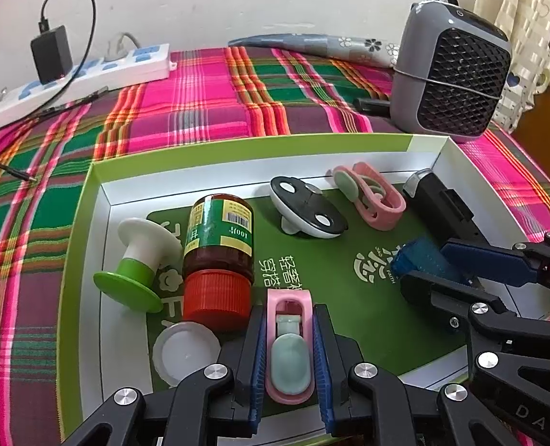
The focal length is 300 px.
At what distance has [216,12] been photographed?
418 mm

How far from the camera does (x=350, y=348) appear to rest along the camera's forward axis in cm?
9.0

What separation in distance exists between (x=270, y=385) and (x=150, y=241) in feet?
0.248

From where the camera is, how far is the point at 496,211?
152mm

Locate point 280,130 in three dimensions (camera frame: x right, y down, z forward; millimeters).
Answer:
(4, -74, 228)

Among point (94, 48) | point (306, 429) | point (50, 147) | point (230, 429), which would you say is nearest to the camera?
point (230, 429)

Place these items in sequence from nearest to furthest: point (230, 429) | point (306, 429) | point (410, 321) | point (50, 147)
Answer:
point (230, 429) < point (306, 429) < point (410, 321) < point (50, 147)

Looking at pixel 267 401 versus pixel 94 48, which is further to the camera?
pixel 94 48

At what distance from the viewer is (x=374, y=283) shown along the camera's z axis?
0.471ft

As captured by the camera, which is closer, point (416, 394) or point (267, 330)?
point (416, 394)

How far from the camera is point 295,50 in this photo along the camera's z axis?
36.8 cm

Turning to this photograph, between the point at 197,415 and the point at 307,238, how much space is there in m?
0.113

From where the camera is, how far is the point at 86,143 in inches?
8.04

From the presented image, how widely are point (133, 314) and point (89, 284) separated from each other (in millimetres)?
26

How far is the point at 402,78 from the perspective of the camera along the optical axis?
210 mm

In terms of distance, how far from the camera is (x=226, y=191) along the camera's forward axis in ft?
0.571

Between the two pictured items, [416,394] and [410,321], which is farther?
[410,321]

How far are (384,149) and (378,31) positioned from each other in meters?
0.526

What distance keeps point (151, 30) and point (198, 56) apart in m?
0.170

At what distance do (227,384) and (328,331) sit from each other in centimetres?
4.0

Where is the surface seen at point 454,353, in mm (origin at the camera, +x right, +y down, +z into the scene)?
(91, 66, 119)

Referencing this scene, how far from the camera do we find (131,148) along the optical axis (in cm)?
20.3

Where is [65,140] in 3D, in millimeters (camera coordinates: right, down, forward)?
(-190, -78, 212)
